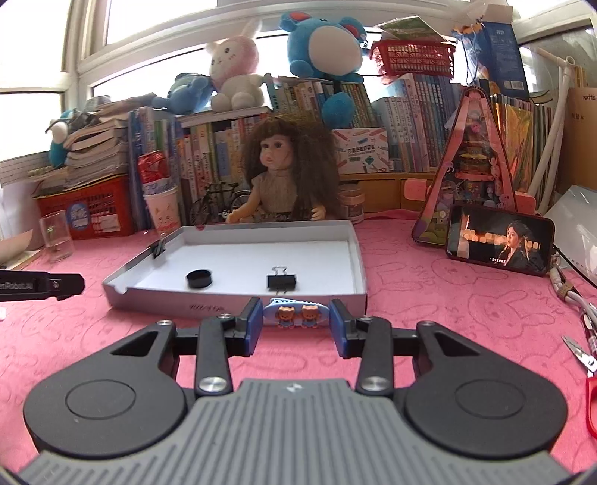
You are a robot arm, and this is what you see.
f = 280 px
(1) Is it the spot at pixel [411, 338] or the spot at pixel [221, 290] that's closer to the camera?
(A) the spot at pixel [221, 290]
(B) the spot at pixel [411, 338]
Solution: B
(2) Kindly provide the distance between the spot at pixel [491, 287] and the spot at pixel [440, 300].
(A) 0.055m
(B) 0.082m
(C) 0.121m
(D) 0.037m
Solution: B
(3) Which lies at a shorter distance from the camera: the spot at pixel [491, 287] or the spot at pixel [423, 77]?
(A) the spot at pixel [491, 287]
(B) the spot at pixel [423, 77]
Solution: A
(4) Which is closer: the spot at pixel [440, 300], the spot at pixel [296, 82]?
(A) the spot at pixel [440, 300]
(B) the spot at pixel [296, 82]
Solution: A
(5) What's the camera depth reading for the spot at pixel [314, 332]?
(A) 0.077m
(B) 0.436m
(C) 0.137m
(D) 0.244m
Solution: D
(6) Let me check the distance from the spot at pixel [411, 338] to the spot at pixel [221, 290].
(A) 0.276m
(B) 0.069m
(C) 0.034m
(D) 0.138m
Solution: A
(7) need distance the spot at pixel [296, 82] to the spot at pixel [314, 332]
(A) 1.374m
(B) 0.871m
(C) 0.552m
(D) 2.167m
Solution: C
